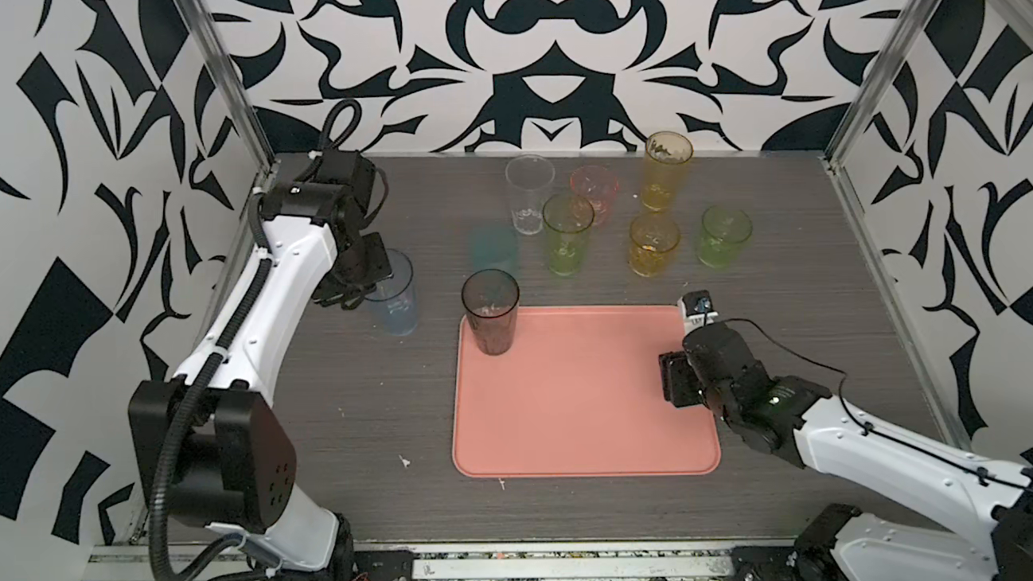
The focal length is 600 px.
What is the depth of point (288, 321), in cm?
51.9
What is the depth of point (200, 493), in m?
0.44
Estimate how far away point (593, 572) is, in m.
0.77
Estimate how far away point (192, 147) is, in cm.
103.2
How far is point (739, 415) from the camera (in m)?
0.66
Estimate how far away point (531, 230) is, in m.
1.10
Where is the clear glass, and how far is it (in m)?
(529, 189), 1.045 m
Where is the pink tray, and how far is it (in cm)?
(577, 391), 93.6 cm
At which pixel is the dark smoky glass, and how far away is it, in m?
(491, 298), 0.876 m
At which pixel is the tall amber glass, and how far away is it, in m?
(667, 157), 1.136 m
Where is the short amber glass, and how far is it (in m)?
(649, 232), 1.012 m
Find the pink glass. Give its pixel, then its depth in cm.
(599, 195), 116.0 cm
